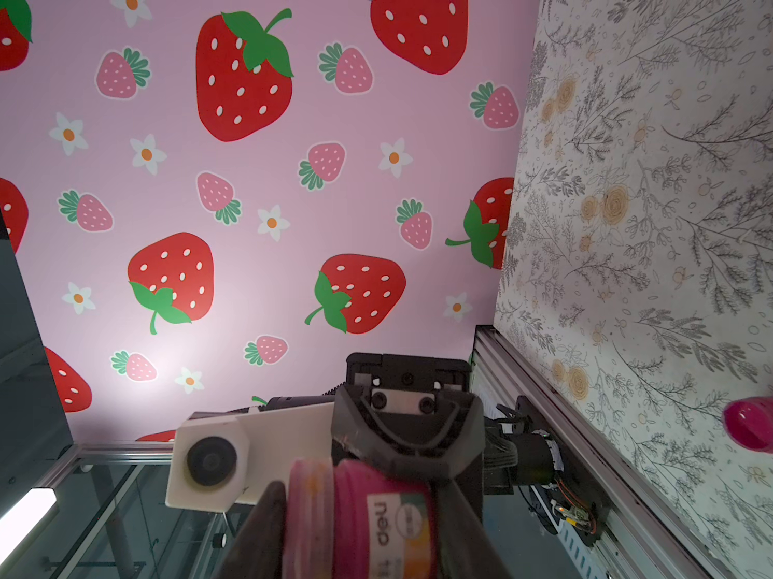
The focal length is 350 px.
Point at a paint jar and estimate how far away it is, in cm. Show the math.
Pixel: (360, 549)
Edge pixels: (284, 536), (434, 536)
Size in the image = 434 − 284 = 150 px
Physical size ≈ 3.5 cm
Distance from the camera = focal length × physical size / size in the image = 350 × 3.5 / 150 = 8.2 cm
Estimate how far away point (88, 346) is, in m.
0.744
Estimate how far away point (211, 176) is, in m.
0.638
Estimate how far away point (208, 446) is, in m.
0.146
